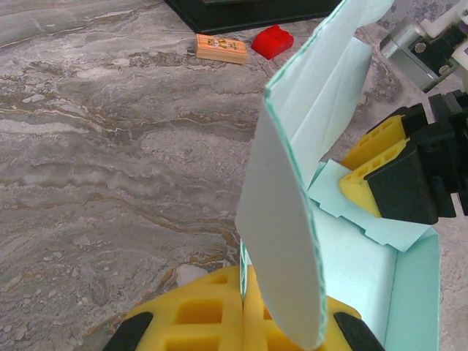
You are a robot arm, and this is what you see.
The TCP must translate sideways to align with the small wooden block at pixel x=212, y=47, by 3.4 centimeters to the left.
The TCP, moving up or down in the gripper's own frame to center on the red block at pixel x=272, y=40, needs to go 7.0 centimeters up.
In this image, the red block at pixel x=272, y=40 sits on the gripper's right.
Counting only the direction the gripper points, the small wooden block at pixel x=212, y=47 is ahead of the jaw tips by 29.9 centimeters.
